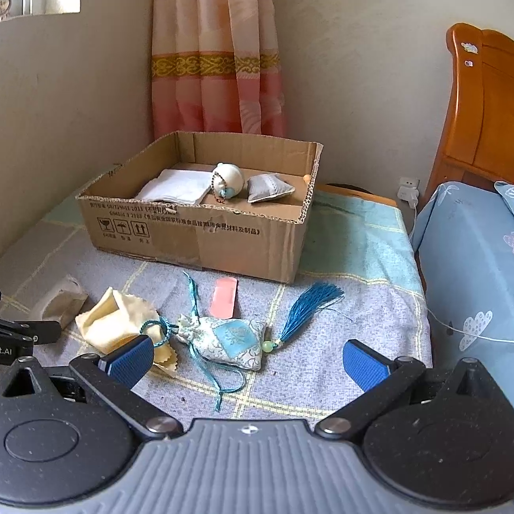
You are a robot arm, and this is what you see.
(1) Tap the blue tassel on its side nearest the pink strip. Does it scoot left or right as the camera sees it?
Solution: Right.
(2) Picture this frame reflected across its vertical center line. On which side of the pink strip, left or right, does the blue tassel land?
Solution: Left.
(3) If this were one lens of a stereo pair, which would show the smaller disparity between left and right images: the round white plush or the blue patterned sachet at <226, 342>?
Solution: The round white plush.
